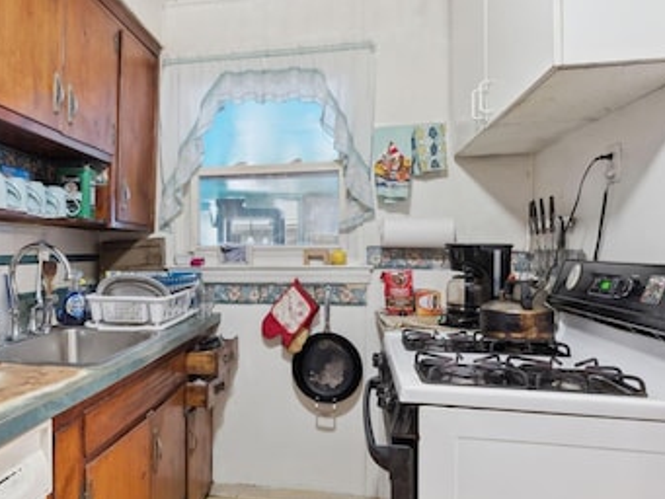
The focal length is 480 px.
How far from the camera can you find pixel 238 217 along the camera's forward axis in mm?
2457

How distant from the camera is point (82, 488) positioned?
3.52 ft

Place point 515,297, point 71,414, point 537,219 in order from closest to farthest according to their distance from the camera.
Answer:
point 71,414
point 515,297
point 537,219

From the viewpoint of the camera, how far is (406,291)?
2.30m

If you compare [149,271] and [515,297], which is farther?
[149,271]

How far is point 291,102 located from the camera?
8.03 ft

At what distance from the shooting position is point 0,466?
795 mm

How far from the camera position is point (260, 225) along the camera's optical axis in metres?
2.45

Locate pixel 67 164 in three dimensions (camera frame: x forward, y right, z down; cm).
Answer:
(189, -115, -37)

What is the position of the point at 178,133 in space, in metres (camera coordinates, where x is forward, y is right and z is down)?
(2.37, -0.81, -0.60)

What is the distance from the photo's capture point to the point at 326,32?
243 centimetres

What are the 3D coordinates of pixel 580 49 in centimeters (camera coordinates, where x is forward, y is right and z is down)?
(122, 53, -45)

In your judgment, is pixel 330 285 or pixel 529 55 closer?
pixel 529 55

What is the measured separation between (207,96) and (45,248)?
45.7 inches

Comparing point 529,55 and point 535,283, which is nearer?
point 529,55

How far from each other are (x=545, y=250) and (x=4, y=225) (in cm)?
219

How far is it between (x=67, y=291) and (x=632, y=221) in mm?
2046

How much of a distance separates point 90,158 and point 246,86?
0.89 m

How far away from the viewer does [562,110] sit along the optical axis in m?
1.63

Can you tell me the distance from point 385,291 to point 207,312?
849 mm

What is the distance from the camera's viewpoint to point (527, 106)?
5.10ft

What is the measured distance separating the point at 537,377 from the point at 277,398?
4.73 feet

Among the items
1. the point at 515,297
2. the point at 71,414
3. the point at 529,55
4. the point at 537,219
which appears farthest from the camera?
the point at 537,219
